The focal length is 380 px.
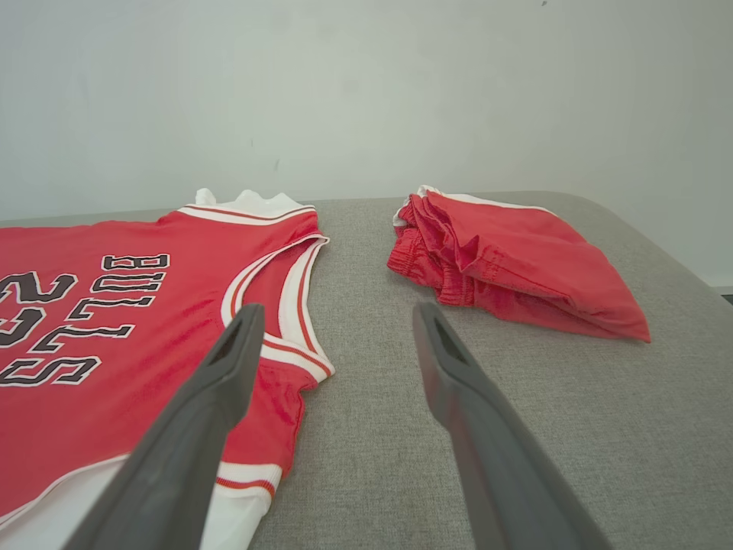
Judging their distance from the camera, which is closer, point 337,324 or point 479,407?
point 479,407

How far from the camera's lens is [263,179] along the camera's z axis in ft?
1.943

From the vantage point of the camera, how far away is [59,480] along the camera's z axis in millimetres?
166

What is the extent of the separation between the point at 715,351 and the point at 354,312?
0.254m

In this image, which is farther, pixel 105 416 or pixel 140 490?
pixel 105 416

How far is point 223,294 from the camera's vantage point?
0.279 metres

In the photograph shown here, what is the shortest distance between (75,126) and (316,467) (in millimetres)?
623

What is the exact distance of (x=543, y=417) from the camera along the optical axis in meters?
0.213

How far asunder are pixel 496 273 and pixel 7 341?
33.5cm

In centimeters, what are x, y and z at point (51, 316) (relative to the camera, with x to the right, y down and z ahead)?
(-23.5, 3.1, 26.3)

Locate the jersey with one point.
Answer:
(53, 320)

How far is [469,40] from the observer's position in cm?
50.2

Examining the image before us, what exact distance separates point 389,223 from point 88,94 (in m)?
0.486

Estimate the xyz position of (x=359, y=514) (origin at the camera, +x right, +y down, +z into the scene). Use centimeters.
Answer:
(-0.3, 11.2, 17.3)

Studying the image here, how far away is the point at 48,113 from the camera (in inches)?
20.29

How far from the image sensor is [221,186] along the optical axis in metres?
0.594

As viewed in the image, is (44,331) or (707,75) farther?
(707,75)

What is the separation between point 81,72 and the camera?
1.606ft
